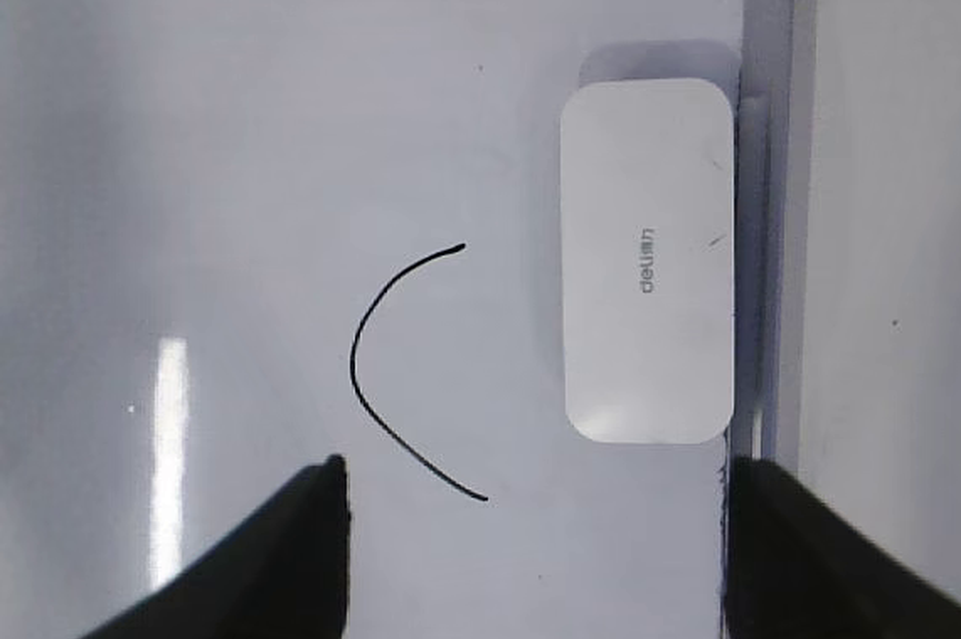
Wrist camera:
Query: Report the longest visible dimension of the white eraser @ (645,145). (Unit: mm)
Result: 128 millimetres
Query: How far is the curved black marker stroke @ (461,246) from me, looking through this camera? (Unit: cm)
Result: 33.1 centimetres
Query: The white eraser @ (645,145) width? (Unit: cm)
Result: 6.0 centimetres
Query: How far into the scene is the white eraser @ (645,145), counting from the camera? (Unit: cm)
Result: 28.9 centimetres
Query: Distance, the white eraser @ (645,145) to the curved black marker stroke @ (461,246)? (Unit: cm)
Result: 8.6 centimetres
